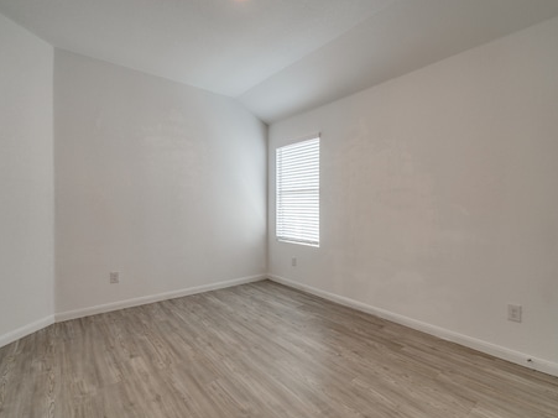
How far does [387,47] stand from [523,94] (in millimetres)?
1091

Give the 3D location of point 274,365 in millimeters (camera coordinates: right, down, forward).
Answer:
(-42, 1157, 2076)

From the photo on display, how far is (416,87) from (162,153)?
2878mm

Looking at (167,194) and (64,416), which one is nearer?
(64,416)

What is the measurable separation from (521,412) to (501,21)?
2.52m

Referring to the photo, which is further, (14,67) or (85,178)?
(85,178)

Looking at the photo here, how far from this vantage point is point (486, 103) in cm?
225

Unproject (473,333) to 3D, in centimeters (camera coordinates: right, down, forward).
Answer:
(157, 101, 232)

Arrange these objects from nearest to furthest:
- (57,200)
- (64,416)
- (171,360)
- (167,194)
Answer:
(64,416) → (171,360) → (57,200) → (167,194)

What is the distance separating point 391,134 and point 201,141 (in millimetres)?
2371

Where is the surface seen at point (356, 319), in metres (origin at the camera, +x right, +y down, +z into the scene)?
(0.79, 1.14, 2.92)

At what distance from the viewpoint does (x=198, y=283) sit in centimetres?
380

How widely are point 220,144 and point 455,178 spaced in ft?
9.41

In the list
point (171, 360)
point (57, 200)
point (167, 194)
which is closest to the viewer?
point (171, 360)

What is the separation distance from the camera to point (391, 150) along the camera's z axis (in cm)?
288

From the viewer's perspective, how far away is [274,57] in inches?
117

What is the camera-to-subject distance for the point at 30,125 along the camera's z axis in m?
2.54

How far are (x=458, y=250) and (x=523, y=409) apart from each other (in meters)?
1.12

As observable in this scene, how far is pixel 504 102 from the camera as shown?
7.11ft

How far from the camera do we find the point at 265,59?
9.95 feet

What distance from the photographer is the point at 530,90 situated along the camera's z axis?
2053mm

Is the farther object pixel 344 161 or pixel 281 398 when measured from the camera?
pixel 344 161

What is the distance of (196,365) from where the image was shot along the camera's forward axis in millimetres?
2057
